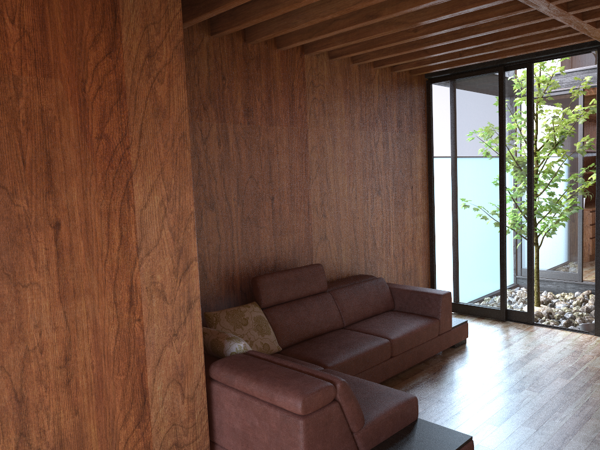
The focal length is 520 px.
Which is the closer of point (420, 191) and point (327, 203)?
point (327, 203)

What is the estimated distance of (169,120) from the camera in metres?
2.15

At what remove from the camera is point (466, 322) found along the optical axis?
417 cm

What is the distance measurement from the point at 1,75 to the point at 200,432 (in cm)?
163

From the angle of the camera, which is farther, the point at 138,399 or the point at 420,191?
the point at 420,191

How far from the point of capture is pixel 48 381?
6.06 ft

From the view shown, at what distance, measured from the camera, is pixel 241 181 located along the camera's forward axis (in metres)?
3.48

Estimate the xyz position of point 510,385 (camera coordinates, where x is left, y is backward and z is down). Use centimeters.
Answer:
(-129, -333, 101)

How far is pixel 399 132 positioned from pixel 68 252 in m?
3.49

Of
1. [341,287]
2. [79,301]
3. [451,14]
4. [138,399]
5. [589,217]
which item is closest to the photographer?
[79,301]

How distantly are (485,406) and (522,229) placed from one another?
80.2 inches

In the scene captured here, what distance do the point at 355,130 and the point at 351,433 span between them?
2.72m

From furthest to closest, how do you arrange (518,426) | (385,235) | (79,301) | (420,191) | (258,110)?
(420,191), (385,235), (258,110), (518,426), (79,301)

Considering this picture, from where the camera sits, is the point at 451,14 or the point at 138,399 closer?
the point at 138,399

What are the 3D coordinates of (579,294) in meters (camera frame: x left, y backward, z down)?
(-3.17, -6.09, 0.78)

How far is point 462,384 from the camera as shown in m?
3.38

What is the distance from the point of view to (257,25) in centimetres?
337

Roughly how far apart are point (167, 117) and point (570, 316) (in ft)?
15.1

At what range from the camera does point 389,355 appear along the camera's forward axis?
11.2ft

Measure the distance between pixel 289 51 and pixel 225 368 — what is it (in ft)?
7.85

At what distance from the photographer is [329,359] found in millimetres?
3069

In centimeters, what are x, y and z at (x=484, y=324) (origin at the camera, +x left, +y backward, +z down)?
(-158, -468, 87)

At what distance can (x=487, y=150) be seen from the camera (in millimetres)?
4697
